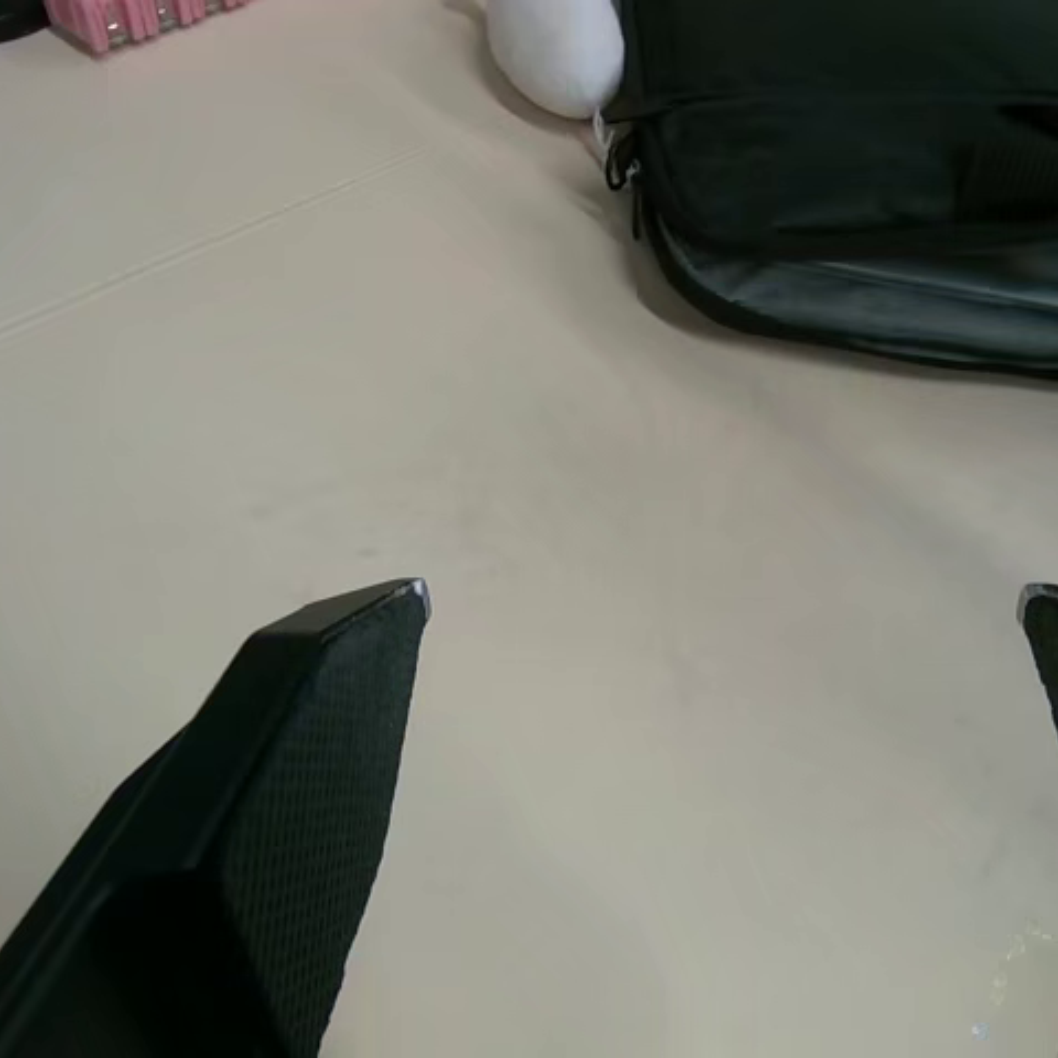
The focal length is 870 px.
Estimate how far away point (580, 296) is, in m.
0.34
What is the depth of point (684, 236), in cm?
32.3
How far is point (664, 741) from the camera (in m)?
0.23
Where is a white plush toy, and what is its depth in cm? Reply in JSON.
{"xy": [556, 45], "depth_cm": 38.8}
